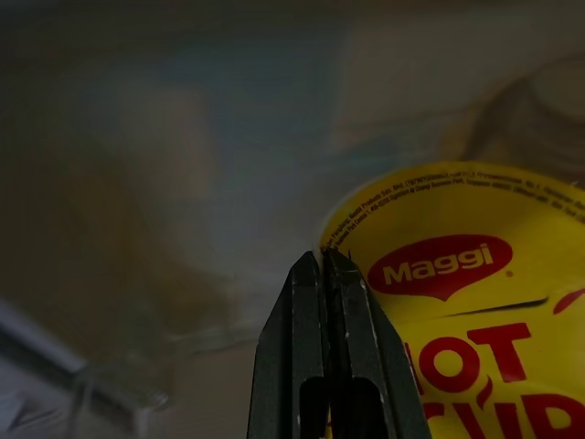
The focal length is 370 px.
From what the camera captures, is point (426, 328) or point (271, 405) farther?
point (426, 328)

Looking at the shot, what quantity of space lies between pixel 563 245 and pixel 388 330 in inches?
2.44

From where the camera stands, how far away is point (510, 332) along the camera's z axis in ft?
0.336

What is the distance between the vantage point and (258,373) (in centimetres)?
6.8

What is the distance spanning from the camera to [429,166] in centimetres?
11.2

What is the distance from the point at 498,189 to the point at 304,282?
0.064 metres

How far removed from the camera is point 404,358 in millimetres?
71

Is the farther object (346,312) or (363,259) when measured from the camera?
(363,259)

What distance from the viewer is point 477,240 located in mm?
112

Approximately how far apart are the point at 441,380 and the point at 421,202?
5.0 cm

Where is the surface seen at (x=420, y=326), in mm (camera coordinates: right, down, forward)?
(34, 30, 104)

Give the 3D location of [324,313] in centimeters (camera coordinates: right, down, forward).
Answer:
(0.6, 2.3, 8.9)

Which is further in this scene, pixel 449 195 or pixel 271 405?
pixel 449 195

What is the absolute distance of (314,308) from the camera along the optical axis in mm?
81

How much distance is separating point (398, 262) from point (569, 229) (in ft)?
0.154

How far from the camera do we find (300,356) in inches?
2.76

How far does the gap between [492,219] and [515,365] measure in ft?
0.132

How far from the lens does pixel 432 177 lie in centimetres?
10.9

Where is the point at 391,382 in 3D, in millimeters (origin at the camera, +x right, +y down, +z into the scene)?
(17, 30, 67)

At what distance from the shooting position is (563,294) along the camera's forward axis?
0.109 meters

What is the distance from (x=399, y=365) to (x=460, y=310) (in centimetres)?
5.4
